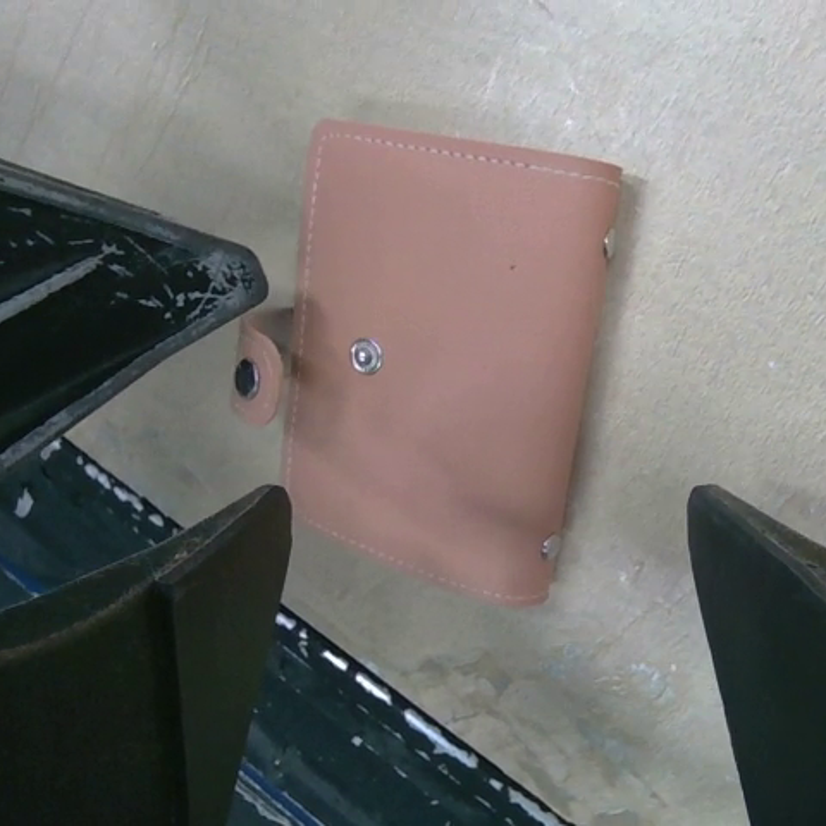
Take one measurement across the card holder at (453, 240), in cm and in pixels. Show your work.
Physical size ≈ 10.4 cm
Edge pixels: (379, 558), (453, 138)
Size in pixels = √((453 - 379)² + (558 - 138)²) = 426 px
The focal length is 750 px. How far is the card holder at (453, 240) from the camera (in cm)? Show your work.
Distance from the camera = focal length × physical size / size in pixels = 750 × 10.4 / 426 = 18.3 cm
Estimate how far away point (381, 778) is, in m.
0.230
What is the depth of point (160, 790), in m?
0.092
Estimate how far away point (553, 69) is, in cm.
16.8
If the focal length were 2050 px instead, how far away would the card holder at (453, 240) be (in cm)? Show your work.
Distance from the camera = focal length × physical size / size in pixels = 2050 × 10.4 / 426 = 50.0 cm
